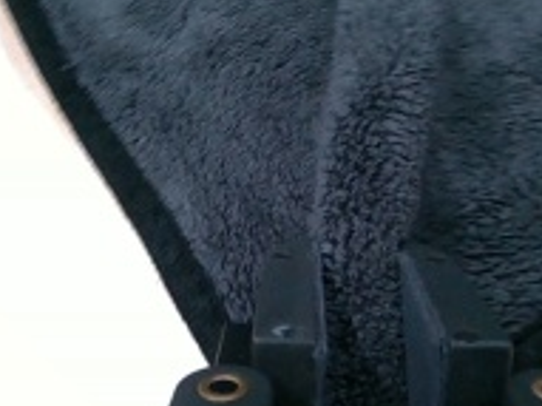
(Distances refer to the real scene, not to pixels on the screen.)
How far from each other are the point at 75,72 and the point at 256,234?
7.8cm

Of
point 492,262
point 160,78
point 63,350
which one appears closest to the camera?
point 492,262

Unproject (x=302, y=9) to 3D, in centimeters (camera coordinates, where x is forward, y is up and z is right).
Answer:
(15.8, 4.8, 0.8)

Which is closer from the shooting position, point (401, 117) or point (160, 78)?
point (401, 117)

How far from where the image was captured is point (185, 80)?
5.95 inches

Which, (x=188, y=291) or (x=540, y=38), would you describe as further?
(x=540, y=38)

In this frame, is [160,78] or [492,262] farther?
[160,78]

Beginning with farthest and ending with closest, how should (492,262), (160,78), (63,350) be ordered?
(160,78) → (63,350) → (492,262)

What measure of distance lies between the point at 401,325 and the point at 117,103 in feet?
0.298

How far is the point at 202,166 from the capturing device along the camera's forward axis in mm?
133

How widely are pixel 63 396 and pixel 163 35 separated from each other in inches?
3.68

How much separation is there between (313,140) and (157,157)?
35 mm

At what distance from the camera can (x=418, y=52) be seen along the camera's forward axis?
14.0cm

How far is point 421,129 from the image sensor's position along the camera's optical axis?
0.124 meters

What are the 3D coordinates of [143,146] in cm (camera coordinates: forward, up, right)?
(14.1, 1.3, -2.9)

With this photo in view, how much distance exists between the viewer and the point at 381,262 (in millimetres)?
106

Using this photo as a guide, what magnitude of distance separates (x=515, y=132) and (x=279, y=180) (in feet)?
0.159

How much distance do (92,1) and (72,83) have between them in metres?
0.029

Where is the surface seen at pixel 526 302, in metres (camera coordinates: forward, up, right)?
(0.097, -0.016, 0.041)

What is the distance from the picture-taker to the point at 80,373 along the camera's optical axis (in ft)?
0.402

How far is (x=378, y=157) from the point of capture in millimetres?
121

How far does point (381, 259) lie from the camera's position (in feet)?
0.350

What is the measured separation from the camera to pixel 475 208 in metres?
0.113
